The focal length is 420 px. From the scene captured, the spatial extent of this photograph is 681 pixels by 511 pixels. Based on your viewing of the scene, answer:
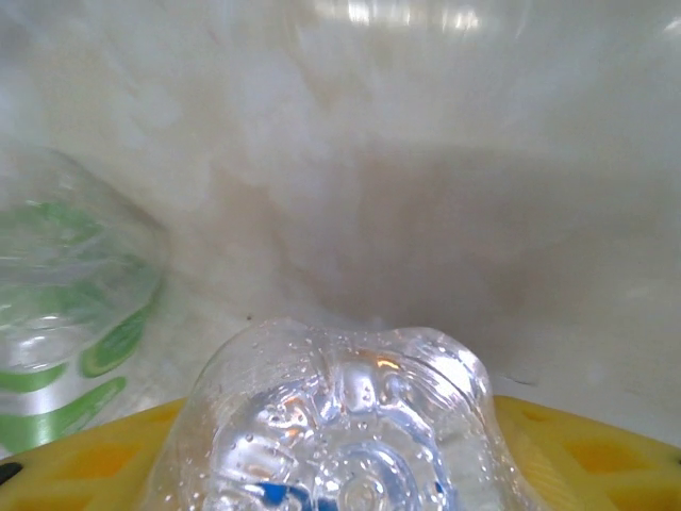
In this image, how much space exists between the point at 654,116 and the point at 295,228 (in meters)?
0.086

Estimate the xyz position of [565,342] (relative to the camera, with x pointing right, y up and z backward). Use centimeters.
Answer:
(5.7, -2.1, -10.6)

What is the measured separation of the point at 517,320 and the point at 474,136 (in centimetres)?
4.9

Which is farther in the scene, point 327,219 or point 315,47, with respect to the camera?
point 327,219

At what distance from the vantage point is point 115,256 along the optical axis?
15.4 centimetres

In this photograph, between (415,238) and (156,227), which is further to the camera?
(156,227)

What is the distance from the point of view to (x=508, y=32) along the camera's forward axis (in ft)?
0.254

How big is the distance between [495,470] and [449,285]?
0.046m

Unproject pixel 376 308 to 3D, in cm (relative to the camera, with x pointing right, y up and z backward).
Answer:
(1.1, -1.4, -12.5)

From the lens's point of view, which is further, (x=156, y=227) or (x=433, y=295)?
(x=156, y=227)

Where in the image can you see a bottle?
(341, 399)

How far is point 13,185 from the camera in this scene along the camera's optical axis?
16.9 cm

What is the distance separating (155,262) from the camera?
0.157 meters

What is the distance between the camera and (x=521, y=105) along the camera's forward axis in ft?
0.271

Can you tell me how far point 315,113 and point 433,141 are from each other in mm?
29

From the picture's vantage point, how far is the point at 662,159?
0.078 metres

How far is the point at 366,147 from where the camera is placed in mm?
100

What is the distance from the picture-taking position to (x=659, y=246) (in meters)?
0.086
